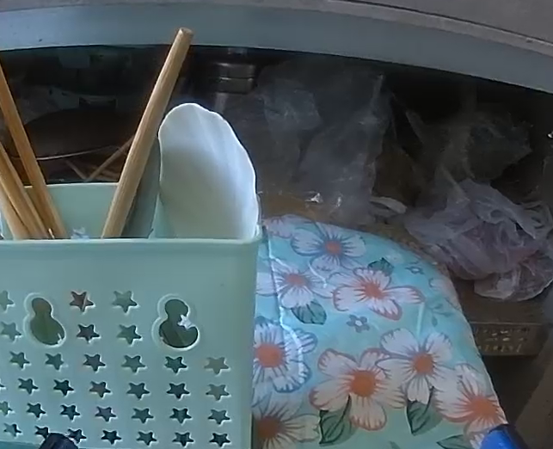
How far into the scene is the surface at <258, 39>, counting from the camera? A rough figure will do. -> 15 in
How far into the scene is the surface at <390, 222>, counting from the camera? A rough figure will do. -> 26 in
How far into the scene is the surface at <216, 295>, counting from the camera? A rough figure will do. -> 8 in
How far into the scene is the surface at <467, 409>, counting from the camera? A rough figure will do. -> 13 in
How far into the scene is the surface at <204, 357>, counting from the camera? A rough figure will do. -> 9 in
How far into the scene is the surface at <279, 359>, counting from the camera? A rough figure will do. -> 13 in
